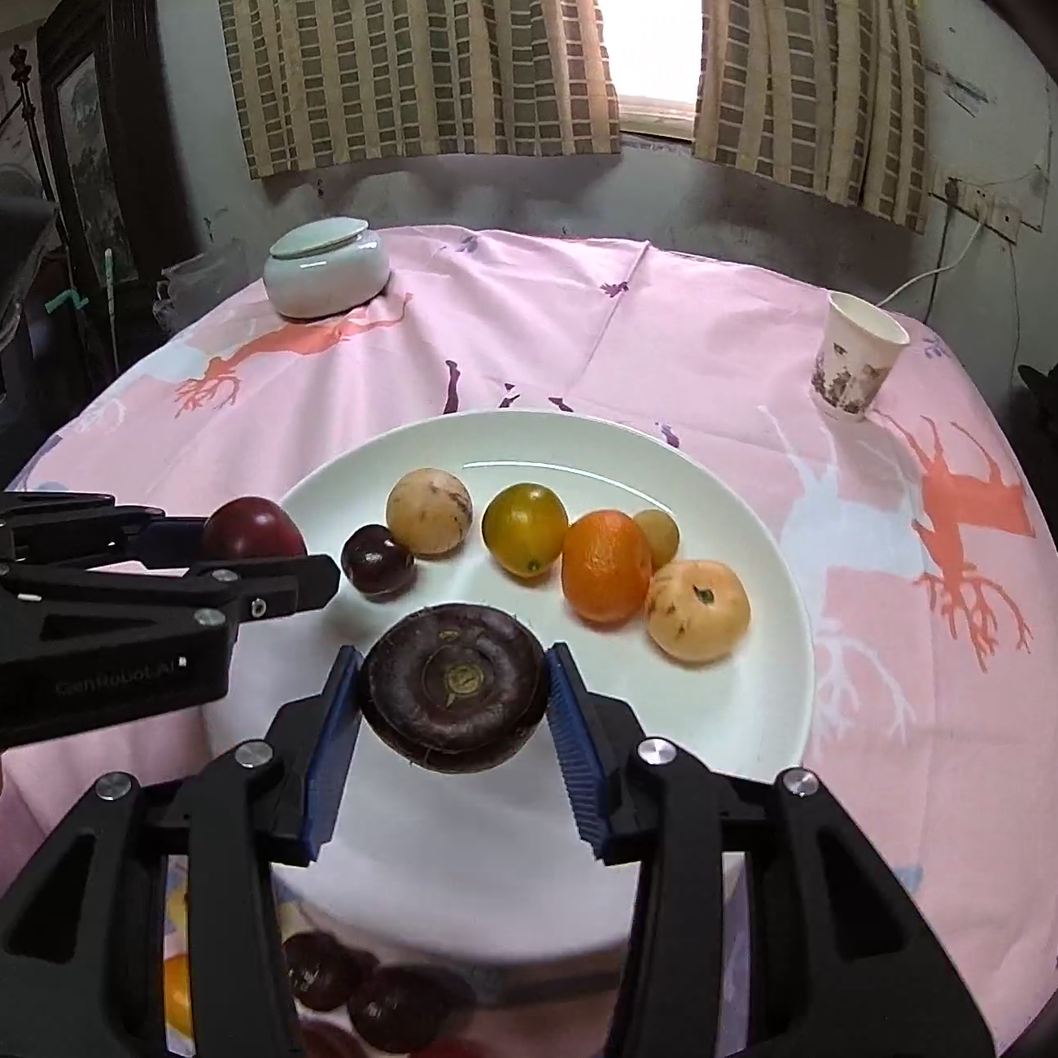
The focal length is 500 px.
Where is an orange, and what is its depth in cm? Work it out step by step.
Location: (606, 548)
Edge pixels: (607, 510), (607, 623)
Size in pixels = 623 - 510 = 113 px
True size ≈ 4.6 cm
Distance from the camera = focal length · true size / size in pixels = 500 · 4.6 / 113 = 20.4 cm
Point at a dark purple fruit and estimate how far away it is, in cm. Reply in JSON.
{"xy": [452, 684], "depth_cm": 10.8}
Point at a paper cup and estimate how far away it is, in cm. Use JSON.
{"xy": [863, 343], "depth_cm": 24.0}
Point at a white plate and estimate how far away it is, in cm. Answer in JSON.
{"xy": [479, 868], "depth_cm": 15.1}
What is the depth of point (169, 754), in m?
0.19
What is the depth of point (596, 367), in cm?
35.7
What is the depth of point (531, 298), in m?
0.44
